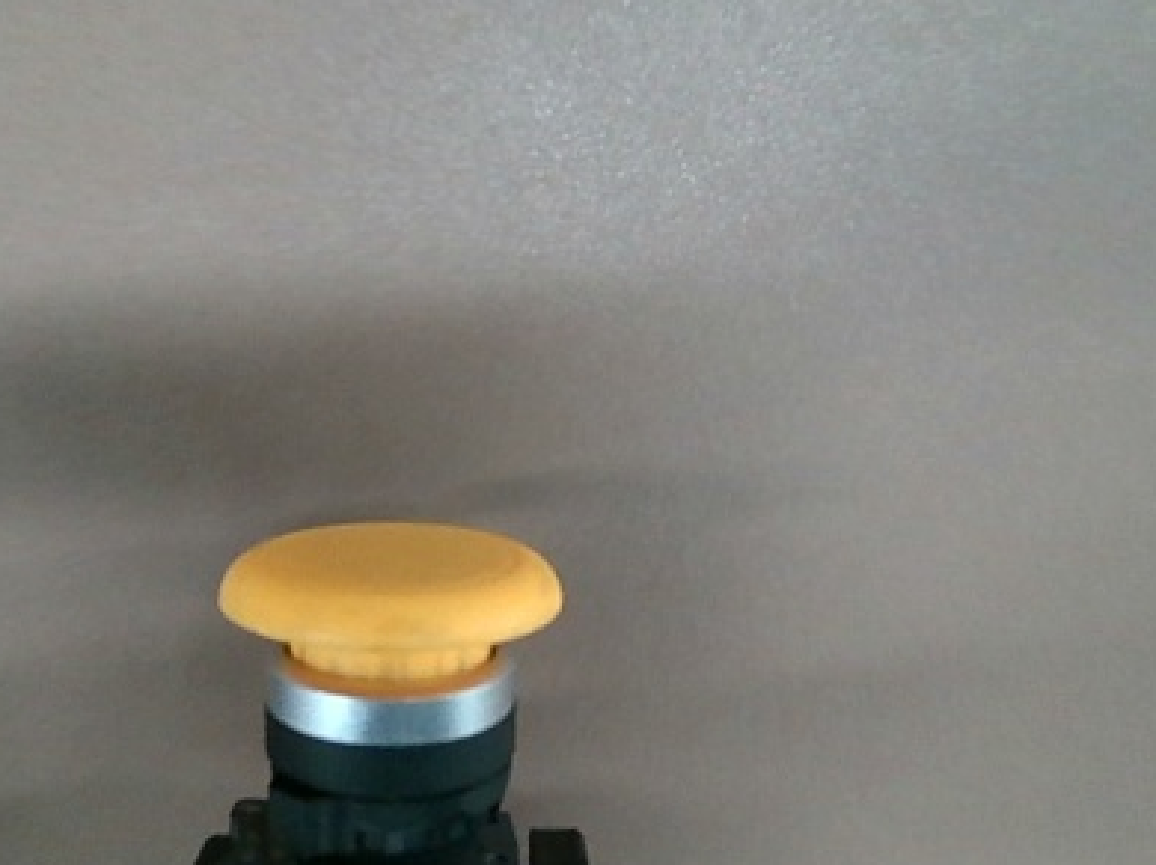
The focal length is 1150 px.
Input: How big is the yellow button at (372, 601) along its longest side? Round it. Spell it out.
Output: Four centimetres
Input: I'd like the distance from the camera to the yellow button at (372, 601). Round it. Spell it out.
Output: Thirteen centimetres
